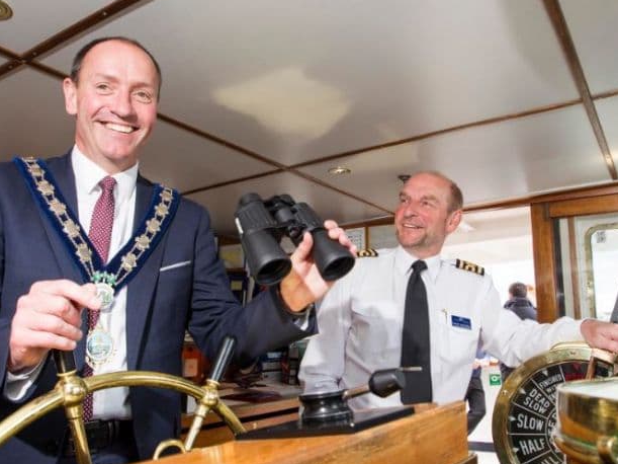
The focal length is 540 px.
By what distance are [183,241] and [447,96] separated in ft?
5.07

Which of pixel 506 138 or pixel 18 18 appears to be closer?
pixel 18 18

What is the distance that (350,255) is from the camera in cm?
77

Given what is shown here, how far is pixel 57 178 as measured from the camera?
1.30m

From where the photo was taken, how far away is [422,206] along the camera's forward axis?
270 centimetres

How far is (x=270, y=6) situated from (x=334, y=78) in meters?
0.55

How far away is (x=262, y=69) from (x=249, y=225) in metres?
1.55

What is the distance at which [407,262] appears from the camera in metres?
2.78

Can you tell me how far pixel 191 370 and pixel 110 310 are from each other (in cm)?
362

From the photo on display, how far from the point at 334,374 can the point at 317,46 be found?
145 centimetres

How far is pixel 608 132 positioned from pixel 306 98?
165 centimetres

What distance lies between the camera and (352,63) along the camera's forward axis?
2131 millimetres

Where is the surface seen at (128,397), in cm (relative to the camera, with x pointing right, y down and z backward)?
(-38, 35, -111)

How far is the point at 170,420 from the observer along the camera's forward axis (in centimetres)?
118

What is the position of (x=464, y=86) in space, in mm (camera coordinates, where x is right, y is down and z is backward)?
(662, -617, -2350)

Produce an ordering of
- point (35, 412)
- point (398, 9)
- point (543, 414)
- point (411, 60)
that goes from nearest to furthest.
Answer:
1. point (35, 412)
2. point (543, 414)
3. point (398, 9)
4. point (411, 60)

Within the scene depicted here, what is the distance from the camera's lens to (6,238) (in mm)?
1144

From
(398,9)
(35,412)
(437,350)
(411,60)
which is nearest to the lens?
(35,412)

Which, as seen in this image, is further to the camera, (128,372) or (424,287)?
(424,287)

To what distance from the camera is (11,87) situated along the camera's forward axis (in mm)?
2292

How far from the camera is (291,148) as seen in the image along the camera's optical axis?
306 cm

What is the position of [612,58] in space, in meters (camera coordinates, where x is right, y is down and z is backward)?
(1.16, -0.66, -2.13)

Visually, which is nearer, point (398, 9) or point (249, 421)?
point (398, 9)
